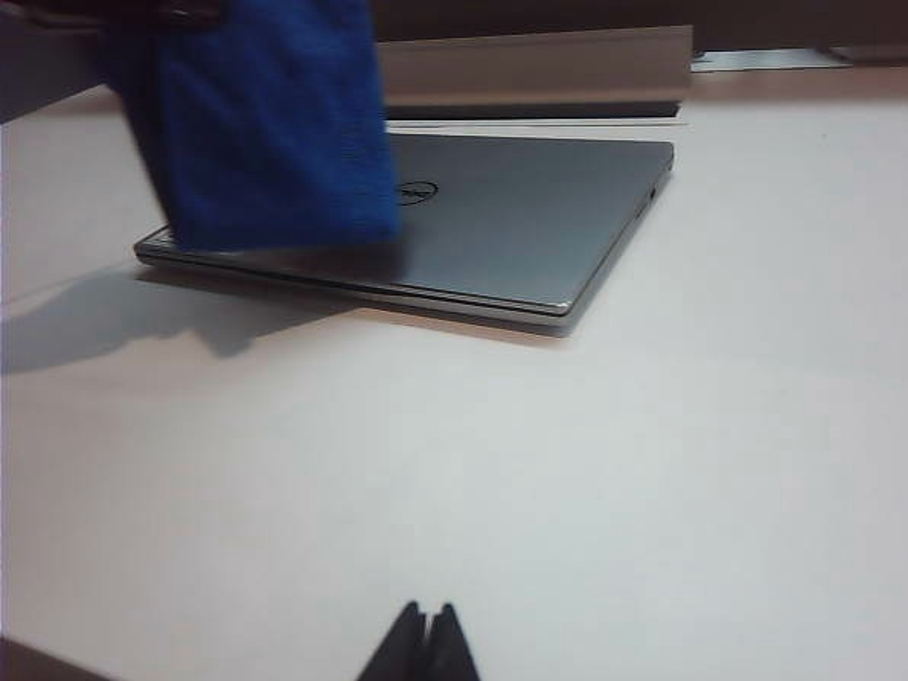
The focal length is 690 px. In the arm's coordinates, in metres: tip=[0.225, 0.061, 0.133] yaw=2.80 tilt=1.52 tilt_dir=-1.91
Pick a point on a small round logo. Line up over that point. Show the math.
Small round logo: pixel (413, 191)
Going straight down, the gripper lands: below the image
Offset right in the image ~ -0.067 m
Offset up in the image ~ 0.421 m
Image right, in the arm's axes = (cos(yaw), sin(yaw)) = (cos(2.80), sin(2.80)) = (-0.942, 0.335)
Image up, in the arm's axes = (-sin(yaw), cos(yaw)) = (-0.335, -0.942)
Move = offset right * image right + offset up * image up = -0.067 * (-0.942, 0.335) + 0.421 * (-0.335, -0.942) = (-0.078, -0.419) m
New position = tip + move = (0.225, 0.061) + (-0.078, -0.419) = (0.147, -0.358) m
Length of the move = sqrt((-0.078)**2 + (-0.419)**2) = 0.426 m
Lined up already (within 0.02 m)? 0.426 >= 0.02, so no
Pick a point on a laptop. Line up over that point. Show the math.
Laptop: pixel (518, 227)
Going straight down, the gripper lands: below the image
Offset right in the image ~ 0.008 m
Offset up in the image ~ 0.342 m
Image right, in the arm's axes = (cos(yaw), sin(yaw)) = (cos(2.80), sin(2.80)) = (-0.942, 0.335)
Image up, in the arm's axes = (-sin(yaw), cos(yaw)) = (-0.335, -0.942)
Move = offset right * image right + offset up * image up = 0.008 * (-0.942, 0.335) + 0.342 * (-0.335, -0.942) = (-0.122, -0.319) m
New position = tip + move = (0.225, 0.061) + (-0.122, -0.319) = (0.103, -0.258) m
Length of the move = sqrt((-0.122)**2 + (-0.319)**2) = 0.342 m
Lined up already (within 0.02 m)? 0.342 >= 0.02, so no
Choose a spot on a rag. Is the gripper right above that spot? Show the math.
Rag: pixel (258, 130)
Going straight down, the gripper lands: below the image
Offset right in the image ~ -0.115 m
Offset up in the image ~ 0.291 m
Image right, in the arm's axes = (cos(yaw), sin(yaw)) = (cos(2.80), sin(2.80)) = (-0.942, 0.335)
Image up, in the arm's axes = (-sin(yaw), cos(yaw)) = (-0.335, -0.942)
Move = offset right * image right + offset up * image up = -0.115 * (-0.942, 0.335) + 0.291 * (-0.335, -0.942) = (0.011, -0.313) m
New position = tip + move = (0.225, 0.061) + (0.011, -0.313) = (0.236, -0.252) m
Length of the move = sqrt(0.011**2 + (-0.313)**2) = 0.313 m
Lined up (within 0.02 m)? 0.313 >= 0.02, so no
